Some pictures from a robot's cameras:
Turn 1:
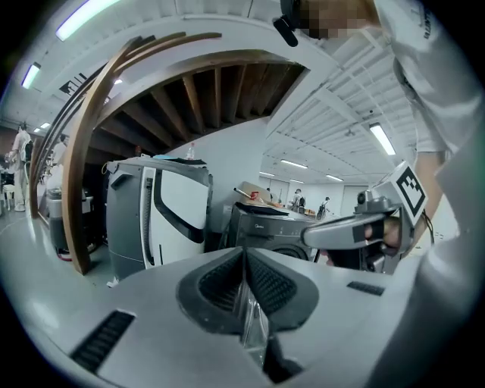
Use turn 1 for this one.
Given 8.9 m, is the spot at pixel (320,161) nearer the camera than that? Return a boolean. true
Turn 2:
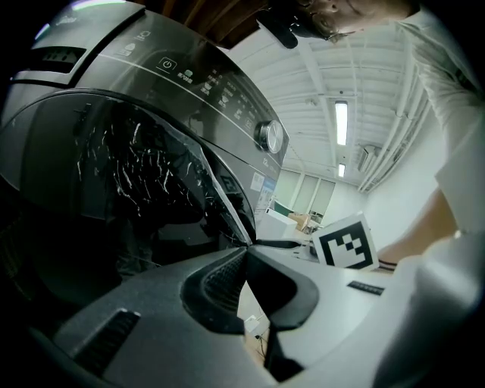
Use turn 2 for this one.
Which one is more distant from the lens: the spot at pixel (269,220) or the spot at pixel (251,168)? the spot at pixel (269,220)
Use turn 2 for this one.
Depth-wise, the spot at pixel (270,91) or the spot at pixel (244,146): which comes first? the spot at pixel (244,146)
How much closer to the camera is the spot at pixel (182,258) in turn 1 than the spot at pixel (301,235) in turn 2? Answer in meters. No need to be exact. 3.0 m
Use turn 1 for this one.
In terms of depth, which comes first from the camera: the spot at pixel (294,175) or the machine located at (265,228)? the machine located at (265,228)
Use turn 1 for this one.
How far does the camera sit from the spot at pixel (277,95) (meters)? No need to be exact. 1.4 m
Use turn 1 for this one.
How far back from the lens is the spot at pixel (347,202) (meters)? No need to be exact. 4.5 m
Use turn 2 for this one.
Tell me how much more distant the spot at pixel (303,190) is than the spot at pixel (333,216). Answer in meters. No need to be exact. 1.1 m
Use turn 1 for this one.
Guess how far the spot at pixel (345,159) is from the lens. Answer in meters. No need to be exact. 3.0 m
